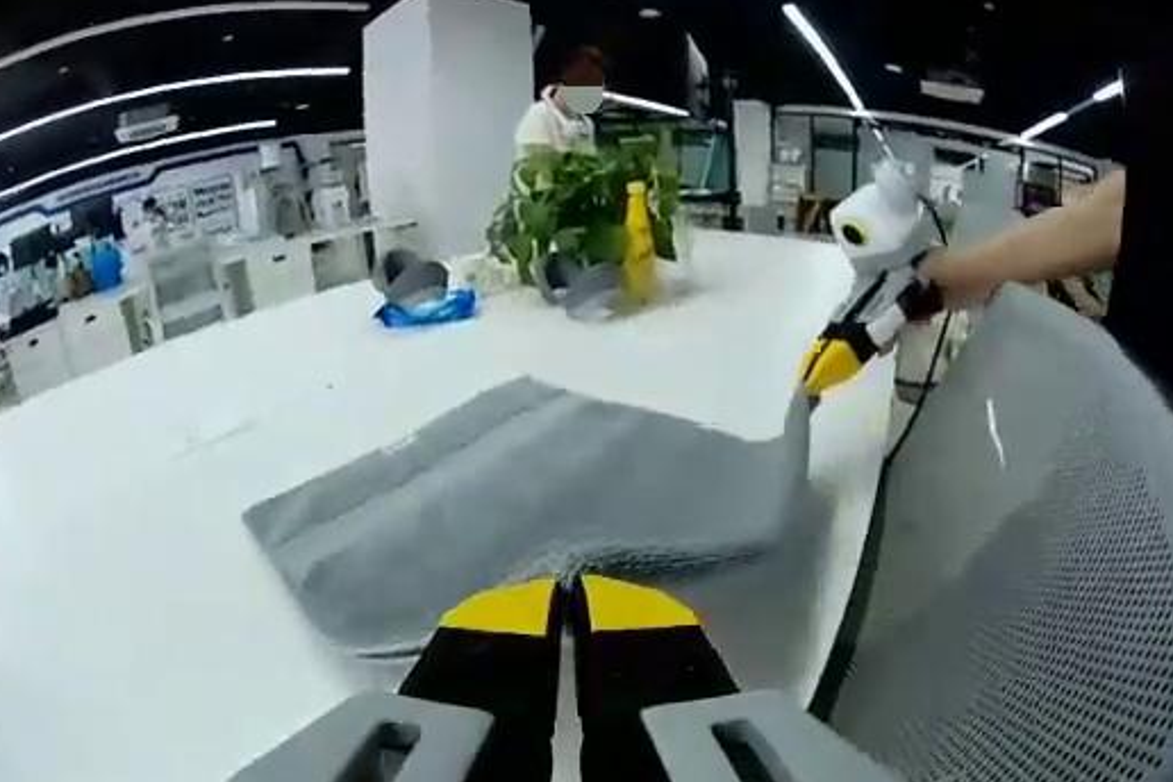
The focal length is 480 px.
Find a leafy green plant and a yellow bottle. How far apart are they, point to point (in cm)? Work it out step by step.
Leafy green plant: pixel (564, 205), depth ≈ 81.1 cm
Yellow bottle: pixel (639, 262), depth ≈ 81.5 cm
Offset across the image ≈ 16.4 cm
Depth offset = 81.5 − 81.1 = 0.4 cm
Distance = √(offset across the image² + depth offset²) = √(16.4² + 0.4²) = 16.4 cm
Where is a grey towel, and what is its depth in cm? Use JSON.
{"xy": [539, 478], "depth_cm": 37.6}
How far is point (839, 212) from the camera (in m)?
0.35
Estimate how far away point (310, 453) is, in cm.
40.7
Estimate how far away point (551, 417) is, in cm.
47.4
